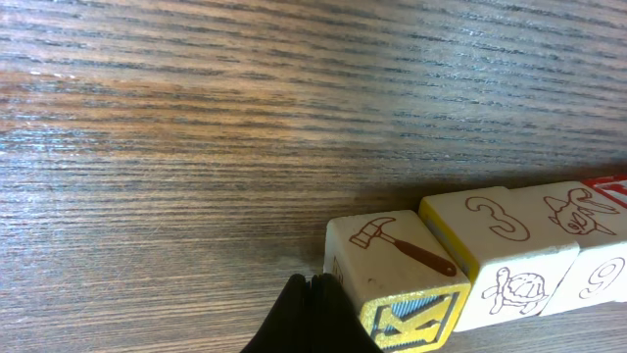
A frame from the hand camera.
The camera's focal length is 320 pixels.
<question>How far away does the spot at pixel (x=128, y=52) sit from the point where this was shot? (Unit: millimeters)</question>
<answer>I'd say 63 millimeters.</answer>
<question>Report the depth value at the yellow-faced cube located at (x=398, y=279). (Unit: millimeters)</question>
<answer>That's 78 millimeters.</answer>
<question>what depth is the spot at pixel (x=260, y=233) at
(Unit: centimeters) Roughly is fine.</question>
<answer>The spot at pixel (x=260, y=233) sits about 9 centimeters away.</answer>
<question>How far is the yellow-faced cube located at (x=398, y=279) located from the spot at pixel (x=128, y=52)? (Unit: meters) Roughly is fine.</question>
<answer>Close to 0.08 meters.</answer>
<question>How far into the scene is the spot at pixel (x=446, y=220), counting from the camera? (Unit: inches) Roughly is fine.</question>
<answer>The camera is 4 inches from the spot at pixel (x=446, y=220).</answer>
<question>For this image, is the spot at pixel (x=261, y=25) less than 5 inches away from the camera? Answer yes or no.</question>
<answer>Yes</answer>
